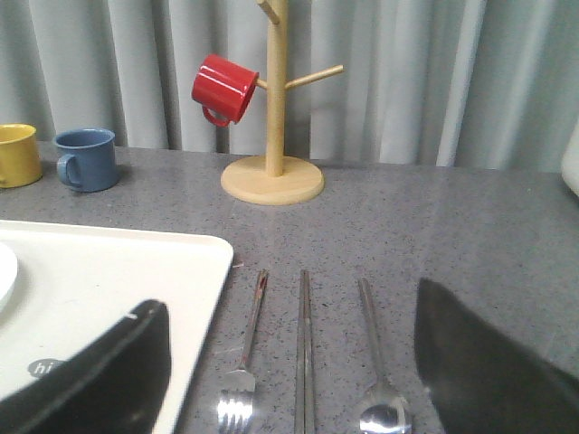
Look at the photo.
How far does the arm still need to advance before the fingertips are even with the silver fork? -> around 154 mm
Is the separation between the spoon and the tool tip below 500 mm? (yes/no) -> yes
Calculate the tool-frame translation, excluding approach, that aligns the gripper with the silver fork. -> left: 40 mm, then down: 170 mm
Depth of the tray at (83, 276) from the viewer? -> around 437 mm
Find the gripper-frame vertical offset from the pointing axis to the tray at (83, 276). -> down: 146 mm
